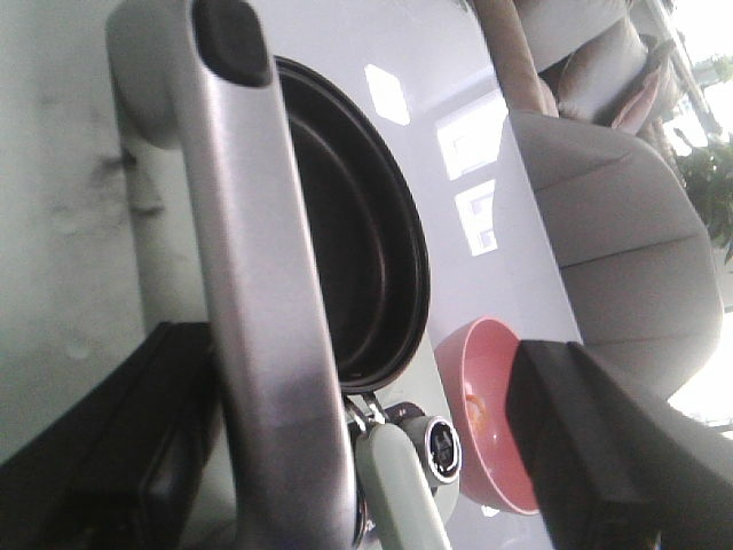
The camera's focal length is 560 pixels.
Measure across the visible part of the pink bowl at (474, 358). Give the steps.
True span ≈ 11.7 cm
Edges: (474, 321), (495, 507)
Span in the image = √((495 − 474)² + (507 − 321)²) = 187 px
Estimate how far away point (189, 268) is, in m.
0.173
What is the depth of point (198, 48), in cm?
9.9
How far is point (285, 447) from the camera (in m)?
0.087
